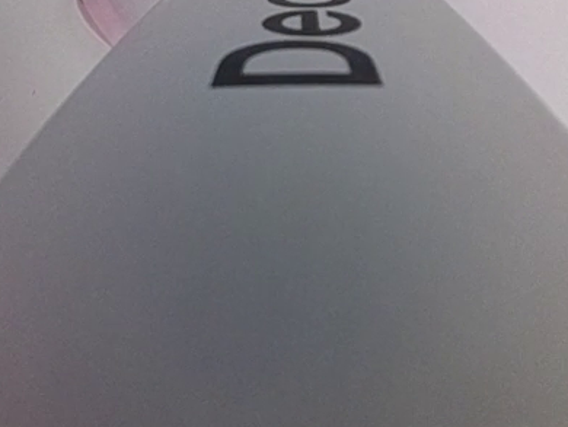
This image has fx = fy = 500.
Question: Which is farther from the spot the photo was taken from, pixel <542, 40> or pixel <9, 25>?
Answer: pixel <542, 40>

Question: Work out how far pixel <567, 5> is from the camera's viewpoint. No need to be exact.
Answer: 55 cm

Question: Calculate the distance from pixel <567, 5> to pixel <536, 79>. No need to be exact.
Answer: 12 cm

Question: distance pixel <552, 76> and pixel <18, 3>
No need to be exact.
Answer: 69 cm

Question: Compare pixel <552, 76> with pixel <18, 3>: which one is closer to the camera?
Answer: pixel <18, 3>

